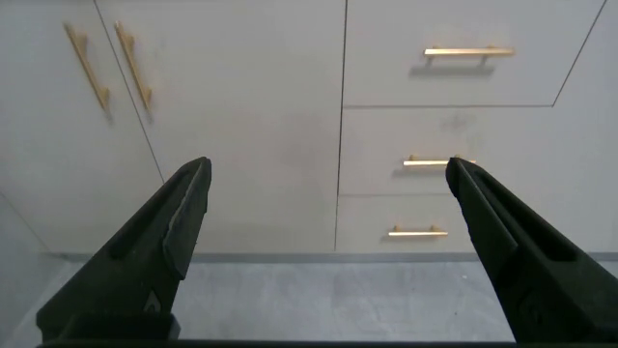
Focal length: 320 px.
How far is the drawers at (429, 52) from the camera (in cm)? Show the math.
Actual size ≈ 37.7 cm
Edges: (347, 52), (576, 52)
Apparent size = 576 - 347 = 229 px
Depth = focal length * actual size / apparent size = 320 * 37.7 / 229 = 52.7 cm
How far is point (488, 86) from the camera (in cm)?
54.3
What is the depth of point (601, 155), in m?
0.638
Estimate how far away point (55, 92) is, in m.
0.556
